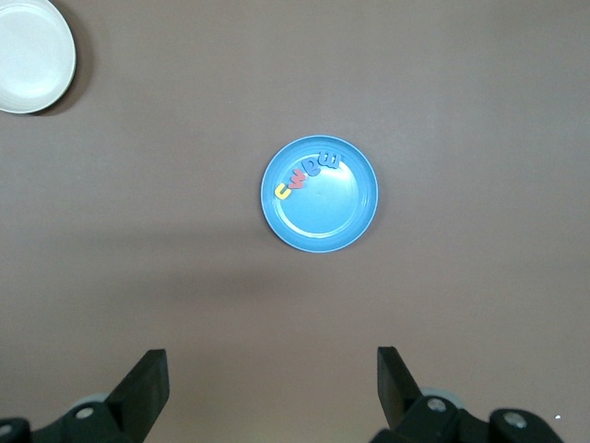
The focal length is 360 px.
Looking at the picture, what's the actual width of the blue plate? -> Something like 19.8 centimetres.
